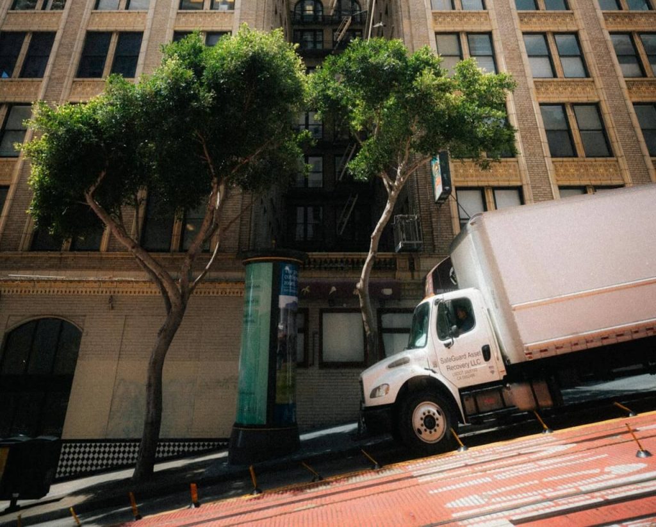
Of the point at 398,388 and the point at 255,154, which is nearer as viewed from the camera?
the point at 398,388

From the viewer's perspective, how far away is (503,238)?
711cm

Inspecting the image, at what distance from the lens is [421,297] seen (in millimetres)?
14102

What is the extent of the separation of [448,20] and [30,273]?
21334 mm

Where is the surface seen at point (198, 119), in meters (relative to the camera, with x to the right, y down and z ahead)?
(-3.40, -3.77, 9.55)

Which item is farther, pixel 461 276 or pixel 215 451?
pixel 215 451

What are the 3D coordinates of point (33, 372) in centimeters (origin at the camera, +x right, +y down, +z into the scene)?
(-1057, 392, 1307)

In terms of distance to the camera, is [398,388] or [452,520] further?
[398,388]

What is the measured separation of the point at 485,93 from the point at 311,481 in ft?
38.6

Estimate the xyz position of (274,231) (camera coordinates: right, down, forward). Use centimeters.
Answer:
(-278, -168, 1891)

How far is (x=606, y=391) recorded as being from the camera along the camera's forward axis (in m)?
9.33

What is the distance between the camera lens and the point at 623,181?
15.1 metres

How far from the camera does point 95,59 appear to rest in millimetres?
17078

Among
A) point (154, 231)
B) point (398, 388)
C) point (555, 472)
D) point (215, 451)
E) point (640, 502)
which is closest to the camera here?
point (640, 502)

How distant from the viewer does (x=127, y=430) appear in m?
12.3

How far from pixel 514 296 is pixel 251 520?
5.64 m

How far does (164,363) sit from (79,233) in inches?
207

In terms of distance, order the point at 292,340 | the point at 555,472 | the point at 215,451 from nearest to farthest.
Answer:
1. the point at 555,472
2. the point at 292,340
3. the point at 215,451

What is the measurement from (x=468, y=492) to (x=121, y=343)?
1271cm

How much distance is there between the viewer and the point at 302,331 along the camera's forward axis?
1392 cm

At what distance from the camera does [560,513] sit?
361cm

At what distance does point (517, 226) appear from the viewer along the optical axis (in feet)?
23.5

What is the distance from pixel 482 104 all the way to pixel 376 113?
3.47 metres
